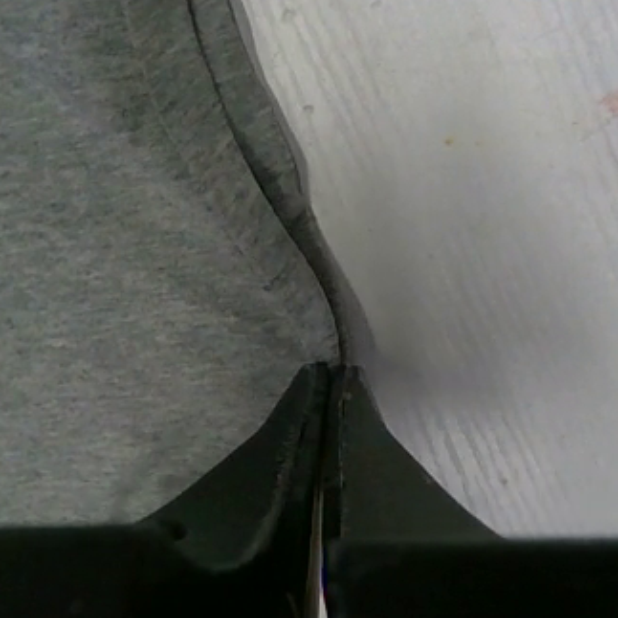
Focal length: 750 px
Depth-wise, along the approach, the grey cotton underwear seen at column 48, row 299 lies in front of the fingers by 2.0 cm.
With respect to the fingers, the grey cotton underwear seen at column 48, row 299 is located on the left.
